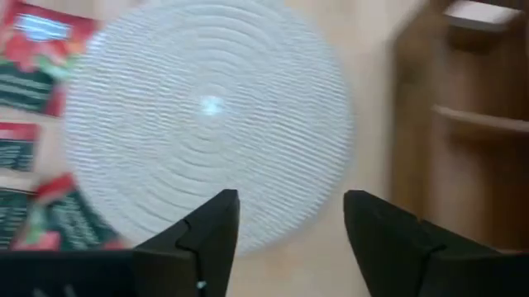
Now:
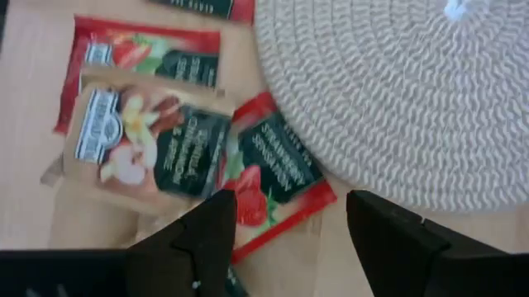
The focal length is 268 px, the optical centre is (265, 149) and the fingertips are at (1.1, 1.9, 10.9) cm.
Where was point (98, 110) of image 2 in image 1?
out of view
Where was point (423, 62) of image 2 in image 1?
[189, 146]
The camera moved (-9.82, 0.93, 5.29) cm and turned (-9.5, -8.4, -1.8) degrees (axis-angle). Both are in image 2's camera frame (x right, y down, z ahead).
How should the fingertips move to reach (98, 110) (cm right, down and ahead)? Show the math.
In image 1: out of view, so can't triangulate
Depth by eye ≈ 12.4 cm
Right of the camera = (x - centre x) × depth / focal length = (98 - 265) × 12.4 / 268 = -7.7 cm
Down from the camera = (y - centre y) × depth / focal length = (110 - 149) × 12.4 / 268 = -1.8 cm
From the fingertips = (right, down, depth) - fingertips = (-7.7, -1.8, 12.4) - (1.1, 1.9, 10.9) = (-8.8, -3.7, 1.5) cm
Is that point where the fingertips would close? no
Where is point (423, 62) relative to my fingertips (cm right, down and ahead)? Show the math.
In image 1: (189, 146)
Lens distortion: small
Corrected for the turn = (189, 146) rotated by (9.5, 8.4, 1.8) degrees = (230, 100)
Shift in x = 230 - 423 = -193 px
Pixels from centre = 230 - 265 = -35 px
Depth = (focal length × move right - pixels from centre × move ahead) / shift = (268 × (-9.82) - (-35) × 5.29) / (-193) = (-2631.76 - (-185.15)) / (-193) = -2446.61 / (-193) = 12.7 cm
Right of the camera = (x - centre x) × depth / focal length = (423 - 265) × 12.7 / 268 = 7.5 cm
Down from the camera = (y - centre y) × depth / focal length = (62 - 149) × 12.7 / 268 = -4.1 cm
From the fingertips = (right, down, depth) - fingertips = (7.5, -4.1, 12.7) - (1.1, 1.9, 10.9) = (6.4, -6.0, 1.8) cm
Is that point where the fingertips would close? no
